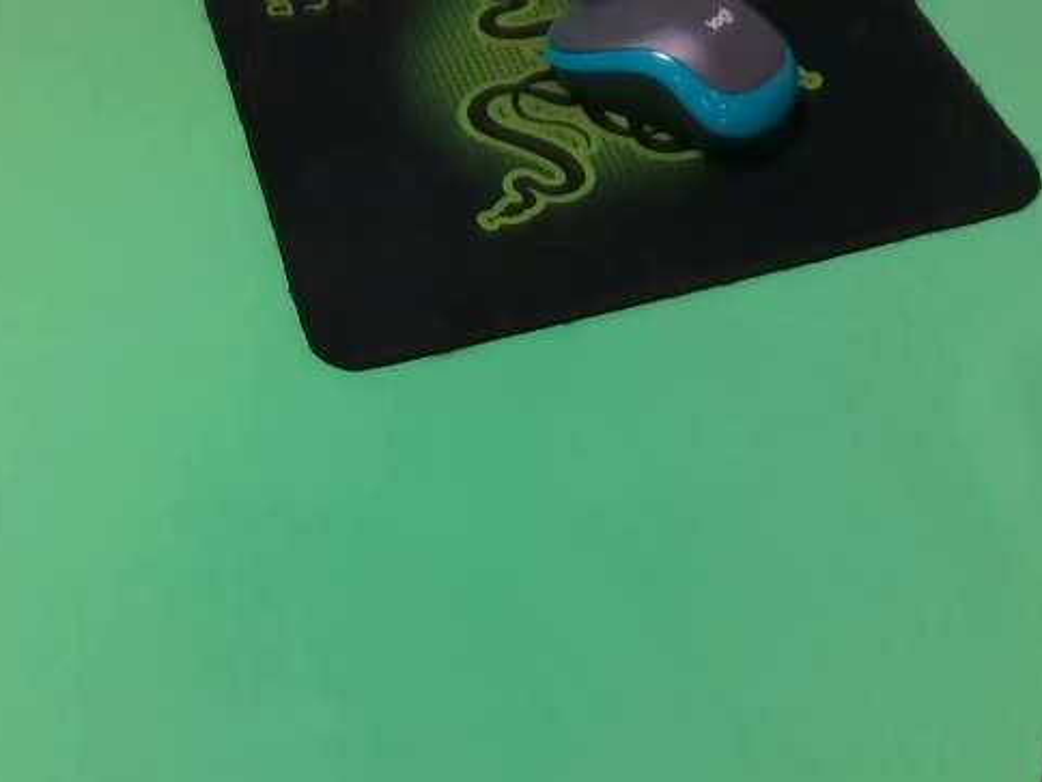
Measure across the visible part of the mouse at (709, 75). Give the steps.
True span ≈ 8.8 cm
Endpoints: (556, 75), (797, 75)
Span in the image = 797 − 556 = 241 px
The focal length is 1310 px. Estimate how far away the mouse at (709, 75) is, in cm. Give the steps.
Distance from the camera = focal length × true span ÷ span in the image = 1310 × 8.8 ÷ 241 = 47.8 cm
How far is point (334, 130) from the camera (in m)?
0.50
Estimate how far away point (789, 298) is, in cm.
45.9
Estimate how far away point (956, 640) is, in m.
0.39
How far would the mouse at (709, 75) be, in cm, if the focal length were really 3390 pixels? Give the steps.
Distance from the camera = focal length × true span ÷ span in the image = 3390 × 8.8 ÷ 241 = 123.8 cm
